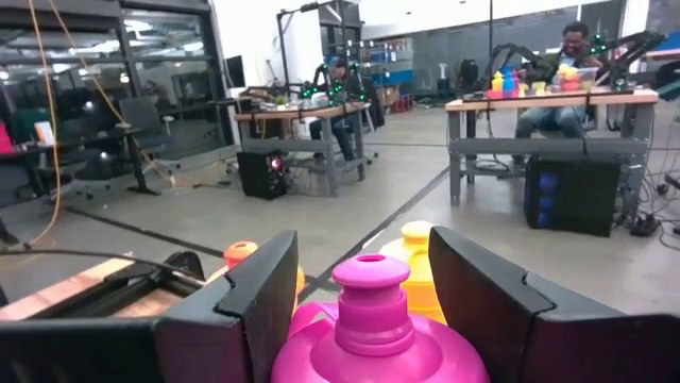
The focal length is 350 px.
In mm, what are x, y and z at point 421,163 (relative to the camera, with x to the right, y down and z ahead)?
(989, -329, 4113)

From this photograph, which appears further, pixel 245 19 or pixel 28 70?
pixel 245 19

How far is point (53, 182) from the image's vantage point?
364.4 cm

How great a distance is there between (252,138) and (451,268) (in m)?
3.65

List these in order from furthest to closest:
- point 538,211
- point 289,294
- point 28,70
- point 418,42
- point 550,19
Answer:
point 418,42, point 550,19, point 28,70, point 538,211, point 289,294

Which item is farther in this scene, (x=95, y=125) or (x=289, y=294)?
(x=95, y=125)

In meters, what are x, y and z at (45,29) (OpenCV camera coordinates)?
(-3.188, -1.758, 3.724)

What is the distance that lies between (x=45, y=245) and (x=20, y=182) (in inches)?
50.12

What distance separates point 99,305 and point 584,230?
8.642 ft

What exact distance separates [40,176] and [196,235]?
2.22 metres

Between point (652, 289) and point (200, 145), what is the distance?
5.07 meters

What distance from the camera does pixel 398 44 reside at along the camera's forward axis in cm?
582.4

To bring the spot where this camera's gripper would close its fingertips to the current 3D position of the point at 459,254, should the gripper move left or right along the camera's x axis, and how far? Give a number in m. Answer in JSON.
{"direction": "right", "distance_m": 0.020}

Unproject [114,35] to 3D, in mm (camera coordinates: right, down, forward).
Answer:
(-2766, -1917, 4223)

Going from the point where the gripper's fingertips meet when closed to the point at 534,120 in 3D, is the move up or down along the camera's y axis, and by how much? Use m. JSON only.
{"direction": "up", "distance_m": 0.592}

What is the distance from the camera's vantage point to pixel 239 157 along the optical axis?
11.325ft

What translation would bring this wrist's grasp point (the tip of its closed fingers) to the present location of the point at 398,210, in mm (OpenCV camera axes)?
(498, 141, 2781)

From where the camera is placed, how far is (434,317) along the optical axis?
0.17 metres

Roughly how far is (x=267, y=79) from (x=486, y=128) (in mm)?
2835

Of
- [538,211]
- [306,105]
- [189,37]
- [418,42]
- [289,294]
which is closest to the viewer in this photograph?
[289,294]

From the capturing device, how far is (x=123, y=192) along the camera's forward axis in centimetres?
411.5

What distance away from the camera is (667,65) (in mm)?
3367

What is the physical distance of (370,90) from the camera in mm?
3555

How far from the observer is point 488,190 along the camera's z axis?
3122mm

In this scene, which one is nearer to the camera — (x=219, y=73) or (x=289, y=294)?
(x=289, y=294)

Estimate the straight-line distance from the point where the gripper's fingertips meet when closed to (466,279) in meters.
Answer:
0.03

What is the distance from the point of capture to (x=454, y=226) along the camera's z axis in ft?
8.33
